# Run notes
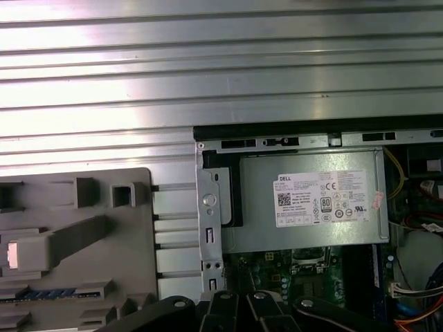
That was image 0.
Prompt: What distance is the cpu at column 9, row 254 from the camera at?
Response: 13.8in.

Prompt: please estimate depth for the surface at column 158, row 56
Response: 15.1in.

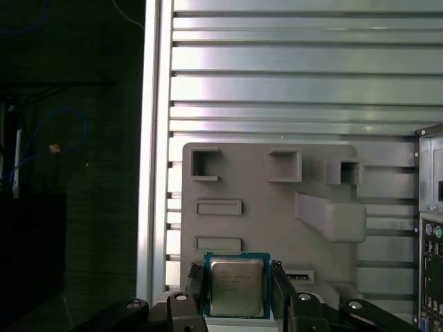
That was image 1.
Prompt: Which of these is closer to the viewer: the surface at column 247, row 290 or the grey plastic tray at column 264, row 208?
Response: The surface at column 247, row 290.

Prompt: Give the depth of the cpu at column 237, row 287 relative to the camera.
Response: 5.7in.

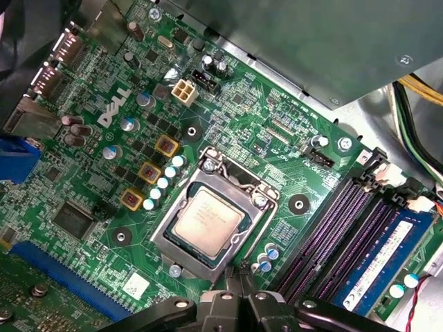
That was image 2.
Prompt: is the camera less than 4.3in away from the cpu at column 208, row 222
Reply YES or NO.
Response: NO.

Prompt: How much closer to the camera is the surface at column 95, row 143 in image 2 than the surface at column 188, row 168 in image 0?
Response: 8.6in.

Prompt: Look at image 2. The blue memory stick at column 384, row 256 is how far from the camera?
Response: 5.4in.

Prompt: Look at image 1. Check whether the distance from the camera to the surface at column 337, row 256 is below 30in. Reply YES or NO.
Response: YES.

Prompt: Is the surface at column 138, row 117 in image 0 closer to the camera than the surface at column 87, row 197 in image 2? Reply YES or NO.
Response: NO.

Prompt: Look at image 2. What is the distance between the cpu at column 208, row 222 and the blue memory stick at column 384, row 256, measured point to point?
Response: 3.7in.

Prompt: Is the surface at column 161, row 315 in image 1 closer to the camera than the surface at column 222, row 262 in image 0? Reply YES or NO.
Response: YES.

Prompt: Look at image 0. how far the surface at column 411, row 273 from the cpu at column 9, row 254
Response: 21.2in.

